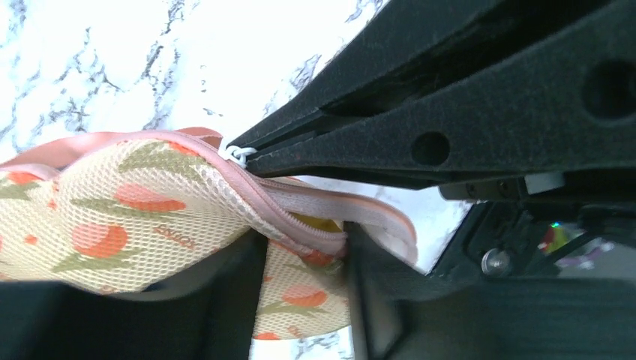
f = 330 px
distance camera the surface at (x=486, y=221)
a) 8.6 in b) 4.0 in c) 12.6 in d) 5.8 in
c
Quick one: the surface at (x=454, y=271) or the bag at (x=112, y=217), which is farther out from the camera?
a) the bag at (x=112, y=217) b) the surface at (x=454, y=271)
b
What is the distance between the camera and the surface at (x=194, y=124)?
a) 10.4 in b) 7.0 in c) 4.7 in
a
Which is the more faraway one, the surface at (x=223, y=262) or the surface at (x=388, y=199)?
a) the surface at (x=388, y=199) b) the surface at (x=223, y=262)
a
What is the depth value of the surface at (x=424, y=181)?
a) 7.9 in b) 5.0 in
b
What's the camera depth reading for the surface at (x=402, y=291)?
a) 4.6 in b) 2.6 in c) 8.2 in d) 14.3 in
b
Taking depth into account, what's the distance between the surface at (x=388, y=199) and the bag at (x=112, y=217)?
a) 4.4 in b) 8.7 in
b
